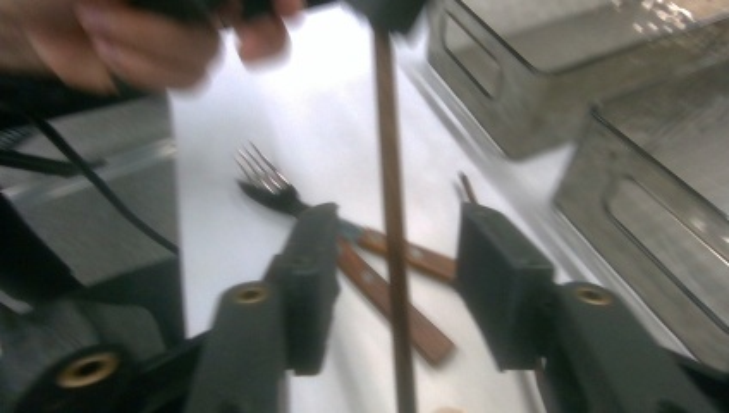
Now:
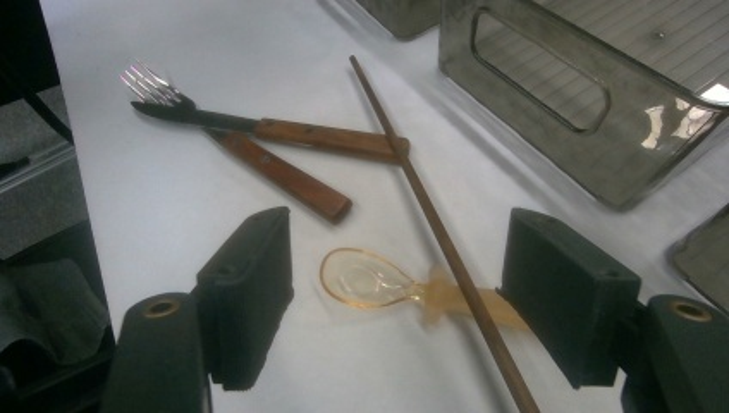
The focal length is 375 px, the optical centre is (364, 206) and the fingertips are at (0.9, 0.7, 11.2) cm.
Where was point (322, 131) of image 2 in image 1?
[426, 255]
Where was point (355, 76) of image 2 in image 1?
[462, 193]
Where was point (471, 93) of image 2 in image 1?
[587, 238]
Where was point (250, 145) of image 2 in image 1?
[353, 256]
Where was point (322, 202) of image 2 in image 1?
[425, 341]
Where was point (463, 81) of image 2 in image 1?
[580, 224]
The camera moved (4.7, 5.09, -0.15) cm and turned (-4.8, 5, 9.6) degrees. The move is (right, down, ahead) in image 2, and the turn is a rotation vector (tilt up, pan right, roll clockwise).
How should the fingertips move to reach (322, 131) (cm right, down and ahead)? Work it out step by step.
Match in image 1: (426, 255)
Lens distortion: small
Corrected for the turn = (426, 255) rotated by (4.8, -5, -9.6) degrees = (397, 215)
Parallax in y = 215 − 131 = 84 px
Pixels from centre = 215 − 206 = 9 px
Depth = (focal length × move down − pixels from centre × move ahead) ÷ parallax = (375 × 5.09 − 9 × (-0.15)) ÷ 84 = (1908.75 − (-1.35)) ÷ 84 = 1910.1 ÷ 84 = 22.7 cm
Right of the camera = (x − centre x) × depth ÷ focal length = (322 − 364) × 22.7 ÷ 375 = -2.5 cm
Down from the camera = (y − centre y) × depth ÷ focal length = (131 − 206) × 22.7 ÷ 375 = -4.5 cm
Offset = (right, down, depth) − fingertips = (-2.5, -4.5, 22.7) − (0.9, 0.7, 11.2) = (-3.4, -5.2, 11.5) cm
Between the fingers? no
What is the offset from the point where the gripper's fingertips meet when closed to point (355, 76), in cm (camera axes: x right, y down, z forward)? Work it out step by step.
Match in image 1: (462, 193)
Lens distortion: small
Corrected for the turn = (462, 193) rotated by (4.8, -5, -9.6) degrees = (422, 149)
Parallax in y = 149 − 76 = 73 px
Pixels from centre = 149 − 206 = -57 px
Depth = (focal length × move down − pixels from centre × move ahead) ÷ parallax = (375 × 5.09 − (-57) × (-0.15)) ÷ 73 = (1908.75 − 8.55) ÷ 73 = 1900.2 ÷ 73 = 26.0 cm
Right of the camera = (x − centre x) × depth ÷ focal length = (355 − 364) × 26.0 ÷ 375 = -0.6 cm
Down from the camera = (y − centre y) × depth ÷ focal length = (76 − 206) × 26.0 ÷ 375 = -9.0 cm
Offset = (right, down, depth) − fingertips = (-0.6, -9.0, 26.0) − (0.9, 0.7, 11.2) = (-1.5, -9.7, 14.8) cm
Between the fingers? no
